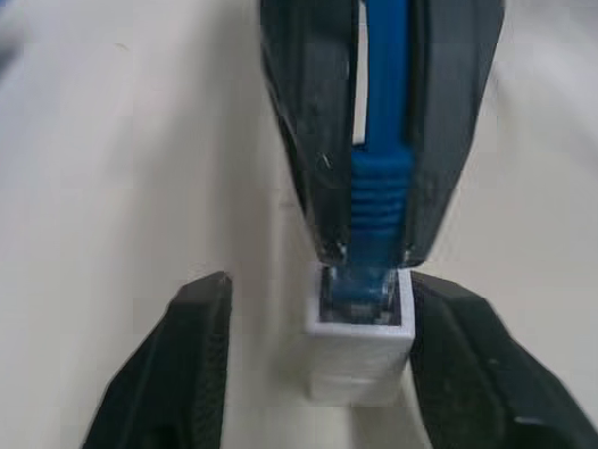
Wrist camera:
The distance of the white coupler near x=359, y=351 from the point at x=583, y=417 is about 3.8 cm.
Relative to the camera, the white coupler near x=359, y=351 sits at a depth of 8.8 cm.
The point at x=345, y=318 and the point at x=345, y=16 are 5.3 cm apart.
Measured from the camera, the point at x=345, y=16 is 6.6 cm away.
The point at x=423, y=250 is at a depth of 6.9 cm.
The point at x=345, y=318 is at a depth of 8.7 cm.
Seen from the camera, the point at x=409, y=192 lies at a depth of 6.5 cm.
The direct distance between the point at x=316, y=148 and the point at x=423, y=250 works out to 2.3 cm.
